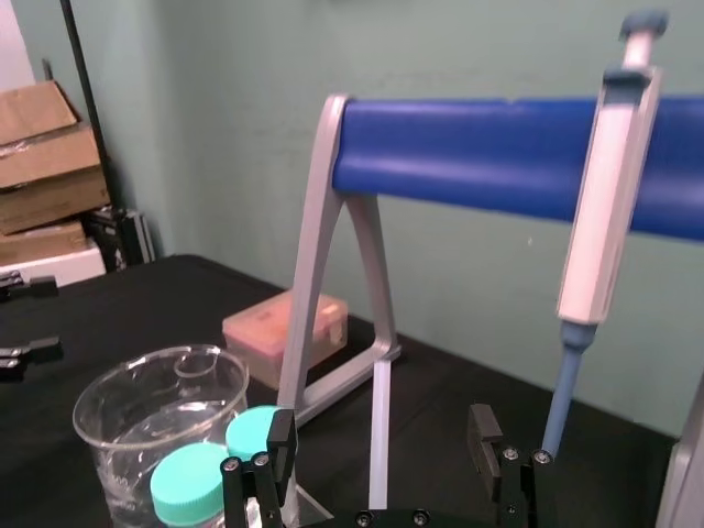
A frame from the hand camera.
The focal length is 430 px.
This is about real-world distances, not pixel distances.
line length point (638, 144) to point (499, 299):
55.5 centimetres.
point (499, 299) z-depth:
73.2 centimetres.
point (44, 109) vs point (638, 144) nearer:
Point (638, 144).
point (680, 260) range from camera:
54.9 centimetres.
